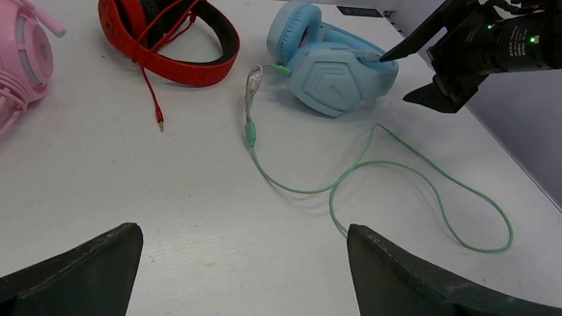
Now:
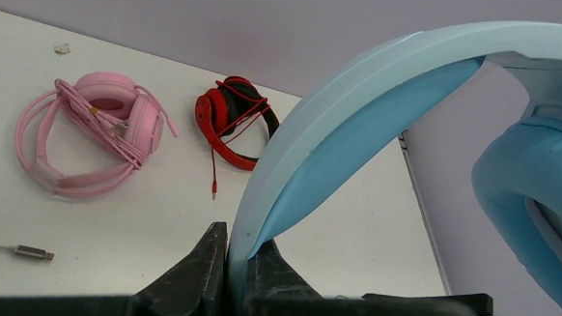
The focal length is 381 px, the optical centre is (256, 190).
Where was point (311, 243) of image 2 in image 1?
[323, 153]
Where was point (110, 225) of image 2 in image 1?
out of view
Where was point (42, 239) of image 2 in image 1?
out of view
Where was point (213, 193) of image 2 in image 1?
[160, 123]
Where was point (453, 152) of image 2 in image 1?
hidden
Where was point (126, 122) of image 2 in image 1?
out of view
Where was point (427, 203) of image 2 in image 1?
hidden
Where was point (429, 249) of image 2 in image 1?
[479, 127]
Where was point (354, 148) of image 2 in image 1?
out of view
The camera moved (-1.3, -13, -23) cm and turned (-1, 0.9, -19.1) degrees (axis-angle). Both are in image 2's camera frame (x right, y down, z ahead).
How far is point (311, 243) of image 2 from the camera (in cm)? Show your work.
In image 1: (323, 153)
Lens distortion: small
Without the rotation = (323, 153) rotated by (1, -0.9, 19.1) degrees = (327, 169)
Parallax in y = 169 - 243 = -74 px
Pixels from centre = 169 - 190 = -21 px
Depth = (focal length * move down - pixels from centre * move ahead) / parallax = (381 * (-13) - (-21) * (-23)) / (-74) = (-4953 - 483) / (-74) = -5436 / (-74) = 73.5 cm
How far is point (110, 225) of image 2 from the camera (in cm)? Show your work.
In image 1: out of view, so can't triangulate
Depth ~ 57.7 cm
